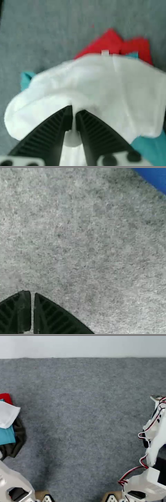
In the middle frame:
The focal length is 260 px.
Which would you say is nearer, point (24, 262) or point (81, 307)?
point (24, 262)

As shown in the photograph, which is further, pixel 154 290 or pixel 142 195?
pixel 154 290

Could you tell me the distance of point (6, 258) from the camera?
0.191 m

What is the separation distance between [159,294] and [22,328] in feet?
0.408

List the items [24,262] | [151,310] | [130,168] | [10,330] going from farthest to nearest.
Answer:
[151,310], [24,262], [130,168], [10,330]

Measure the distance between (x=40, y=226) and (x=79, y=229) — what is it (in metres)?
0.026

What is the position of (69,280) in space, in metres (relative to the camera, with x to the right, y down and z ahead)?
(-0.010, 0.023, 0.202)

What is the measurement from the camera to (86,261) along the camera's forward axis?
0.629ft

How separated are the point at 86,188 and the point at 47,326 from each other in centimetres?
8.9

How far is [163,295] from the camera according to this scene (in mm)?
209

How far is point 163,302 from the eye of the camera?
0.213 m

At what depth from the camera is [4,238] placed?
181 millimetres

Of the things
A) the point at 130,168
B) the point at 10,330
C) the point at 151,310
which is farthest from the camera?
the point at 151,310

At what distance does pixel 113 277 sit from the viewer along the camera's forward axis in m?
0.199

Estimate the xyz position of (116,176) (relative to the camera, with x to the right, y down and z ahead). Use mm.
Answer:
(19, -42, 156)

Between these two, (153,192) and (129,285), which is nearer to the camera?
(153,192)

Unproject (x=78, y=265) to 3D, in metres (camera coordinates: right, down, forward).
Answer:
(-0.004, 0.010, 0.194)

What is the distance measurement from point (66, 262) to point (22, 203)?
2.11 inches

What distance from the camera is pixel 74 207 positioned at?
0.549 feet

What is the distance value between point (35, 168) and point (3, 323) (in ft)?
0.302

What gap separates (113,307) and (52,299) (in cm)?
4.9

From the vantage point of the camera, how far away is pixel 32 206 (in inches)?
6.57

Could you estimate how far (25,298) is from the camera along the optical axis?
4.87 inches
